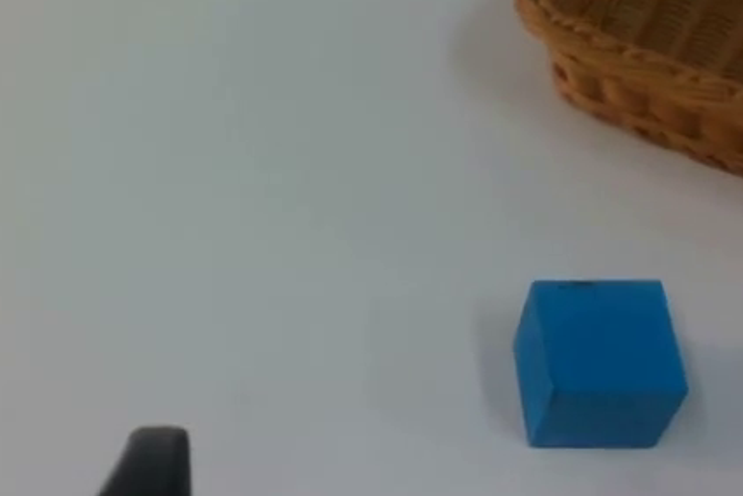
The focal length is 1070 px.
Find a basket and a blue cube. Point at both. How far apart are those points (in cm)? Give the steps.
Basket: pixel (651, 86), depth ≈ 47.2 cm
Blue cube: pixel (598, 361), depth ≈ 40.3 cm
Offset in the image plane ≈ 12.0 cm
Depth offset = 47.2 − 40.3 = 6.9 cm
Straight-line distance = √(offset in the image plane² + depth offset²) = √(12.0² + 6.9²) = 13.8 cm
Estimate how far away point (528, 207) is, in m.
0.507
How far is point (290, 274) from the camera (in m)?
0.492
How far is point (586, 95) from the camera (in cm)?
52.3
